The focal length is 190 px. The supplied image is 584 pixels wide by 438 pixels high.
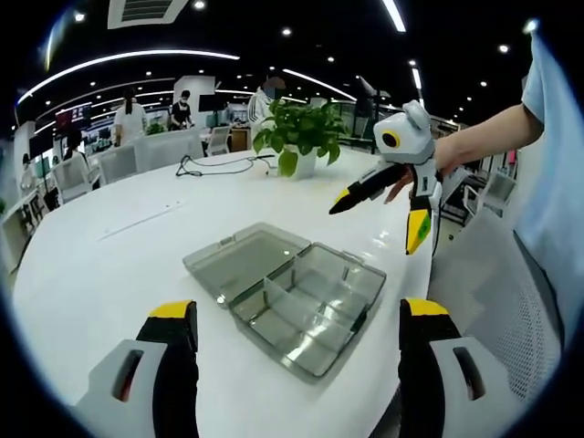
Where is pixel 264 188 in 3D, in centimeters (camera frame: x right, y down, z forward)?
(-10.4, -9.3, 59.8)

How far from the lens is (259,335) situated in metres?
0.145

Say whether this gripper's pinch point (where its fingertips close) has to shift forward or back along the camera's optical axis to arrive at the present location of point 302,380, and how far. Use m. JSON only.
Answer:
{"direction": "forward", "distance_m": 0.025}

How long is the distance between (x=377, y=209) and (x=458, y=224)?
272.8cm

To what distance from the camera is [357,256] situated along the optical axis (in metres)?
0.330

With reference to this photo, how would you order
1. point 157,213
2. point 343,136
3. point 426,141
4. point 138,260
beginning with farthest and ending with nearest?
point 343,136, point 157,213, point 138,260, point 426,141

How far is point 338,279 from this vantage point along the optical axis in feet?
0.887

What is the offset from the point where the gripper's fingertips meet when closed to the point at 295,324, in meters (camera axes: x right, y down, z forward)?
(-0.006, 0.067, 0.087)

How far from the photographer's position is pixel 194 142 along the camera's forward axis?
1026 millimetres

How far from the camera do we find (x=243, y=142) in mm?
3729

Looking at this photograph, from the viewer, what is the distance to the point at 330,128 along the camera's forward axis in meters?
0.621

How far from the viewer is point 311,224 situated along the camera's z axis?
418 mm

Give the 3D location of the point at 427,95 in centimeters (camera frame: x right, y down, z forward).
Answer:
(332.2, -312.1, 330.7)

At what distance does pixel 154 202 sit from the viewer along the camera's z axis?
18.17 inches

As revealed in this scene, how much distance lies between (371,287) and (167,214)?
468mm

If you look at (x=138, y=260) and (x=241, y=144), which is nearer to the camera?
(x=138, y=260)

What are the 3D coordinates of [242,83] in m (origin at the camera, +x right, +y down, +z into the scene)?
(-1.567, -3.846, 4.375)

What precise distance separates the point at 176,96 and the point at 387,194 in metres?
5.565

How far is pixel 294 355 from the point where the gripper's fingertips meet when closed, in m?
0.101

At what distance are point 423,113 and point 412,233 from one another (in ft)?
0.501

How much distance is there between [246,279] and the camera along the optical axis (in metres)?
0.226

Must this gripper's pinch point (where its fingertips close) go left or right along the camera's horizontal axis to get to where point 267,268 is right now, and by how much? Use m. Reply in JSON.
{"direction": "left", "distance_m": 0.042}

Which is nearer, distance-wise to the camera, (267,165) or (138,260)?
(138,260)

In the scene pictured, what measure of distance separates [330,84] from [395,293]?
5.631 metres

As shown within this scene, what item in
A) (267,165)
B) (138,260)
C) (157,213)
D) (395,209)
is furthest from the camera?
(267,165)

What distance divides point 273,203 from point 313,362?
0.403 metres
